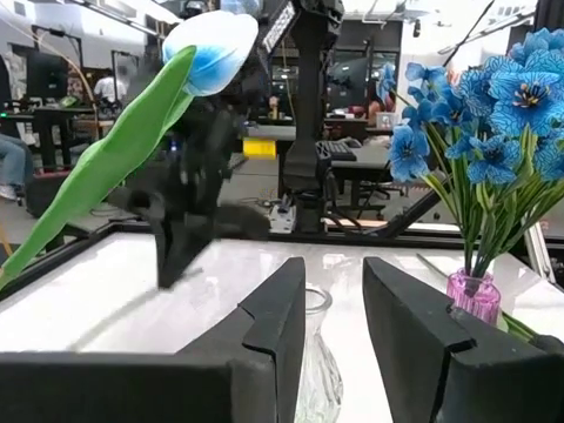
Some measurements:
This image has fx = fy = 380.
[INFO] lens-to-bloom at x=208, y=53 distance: 0.169 m
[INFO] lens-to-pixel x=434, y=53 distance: 4.398 m
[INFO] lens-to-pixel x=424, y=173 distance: 0.252 m
